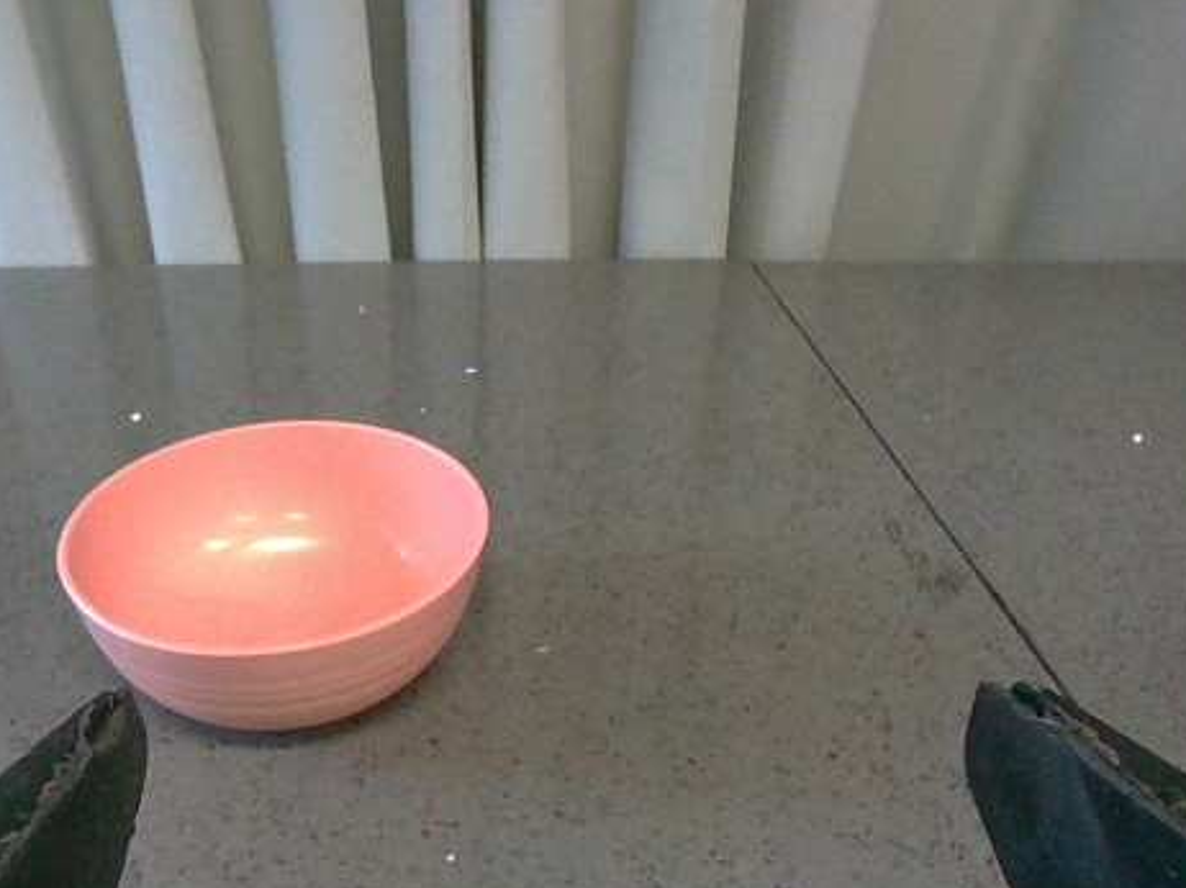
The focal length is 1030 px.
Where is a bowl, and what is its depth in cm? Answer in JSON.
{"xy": [268, 573], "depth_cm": 38.6}
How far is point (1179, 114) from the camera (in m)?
0.680
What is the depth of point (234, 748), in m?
0.320
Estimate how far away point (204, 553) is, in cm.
38.0
